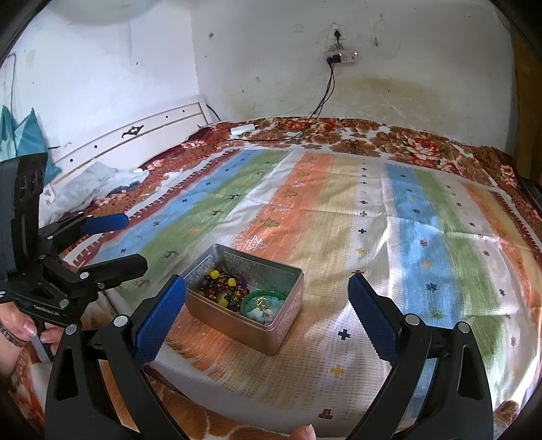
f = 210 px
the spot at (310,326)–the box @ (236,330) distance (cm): 9.2
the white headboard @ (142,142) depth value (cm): 91.1
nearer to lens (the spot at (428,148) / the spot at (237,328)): spot at (237,328)
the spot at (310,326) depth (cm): 23.5
